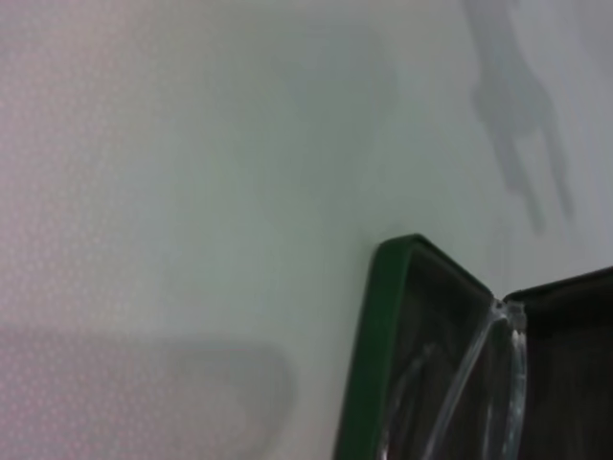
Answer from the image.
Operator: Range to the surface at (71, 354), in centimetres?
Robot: Approximately 12.2 centimetres.
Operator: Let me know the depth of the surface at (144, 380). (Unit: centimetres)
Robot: Approximately 13.2 centimetres.
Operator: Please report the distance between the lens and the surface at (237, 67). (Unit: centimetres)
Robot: Approximately 17.2 centimetres.
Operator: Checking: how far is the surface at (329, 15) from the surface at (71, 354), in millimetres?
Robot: Approximately 145 millimetres.
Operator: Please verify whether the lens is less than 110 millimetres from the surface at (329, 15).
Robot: No.
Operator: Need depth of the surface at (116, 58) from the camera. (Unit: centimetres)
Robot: Approximately 14.2 centimetres.
